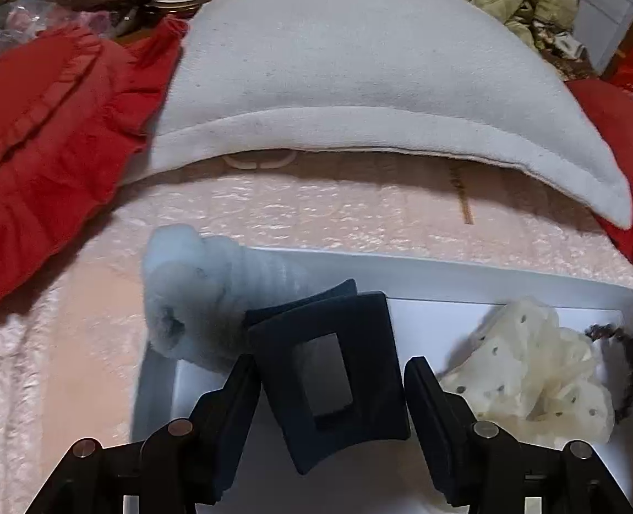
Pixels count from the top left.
Q: The pale blue fuzzy scrunchie near 192,299 — depth (m)?
A: 0.109m
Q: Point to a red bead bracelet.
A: There isn't a red bead bracelet in this view.
Q: What's the range from the camera to the white pillow near 363,79 (m)?
A: 0.169m
Q: Let me know whether the spot at 378,446 is farther from the camera than 0.21m. (Y/N)
A: N
Q: How much distance separates the camera from the spot at 220,430 (m)?
A: 0.074m
